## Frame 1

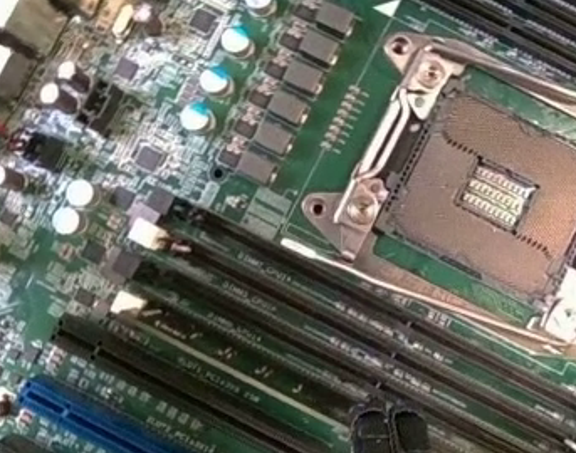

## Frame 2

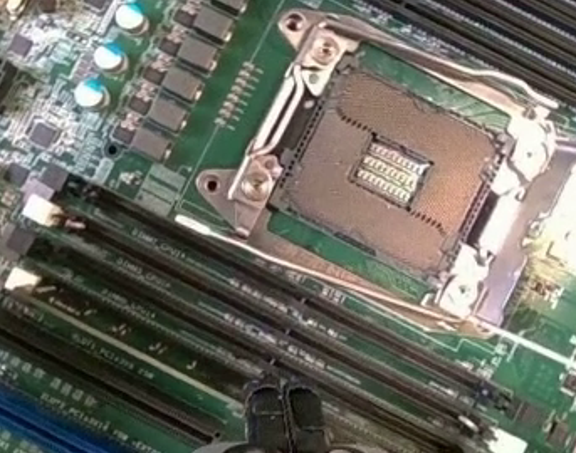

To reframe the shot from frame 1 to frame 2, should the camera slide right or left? right
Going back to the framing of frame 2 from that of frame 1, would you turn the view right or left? right
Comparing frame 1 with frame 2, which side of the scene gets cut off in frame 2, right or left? left
